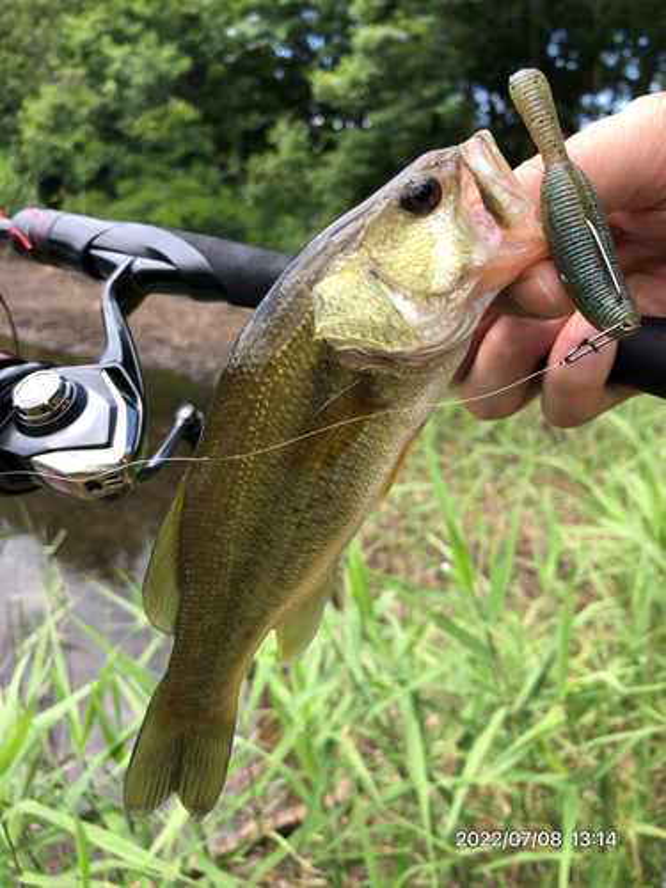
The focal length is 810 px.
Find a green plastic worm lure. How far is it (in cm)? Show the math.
Pixel: (574, 217)
Opposite edges: (524, 71), (617, 338)
Apparent size = sqrt((617 - 524)**2 + (338 - 71)**2) = 283 px
True size ~ 8.5 cm
Depth = focal length * true size / apparent size = 810 * 8.5 / 283 = 24.3 cm
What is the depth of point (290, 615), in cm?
30.1
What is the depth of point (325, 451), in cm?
27.5
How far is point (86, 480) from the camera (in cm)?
25.1
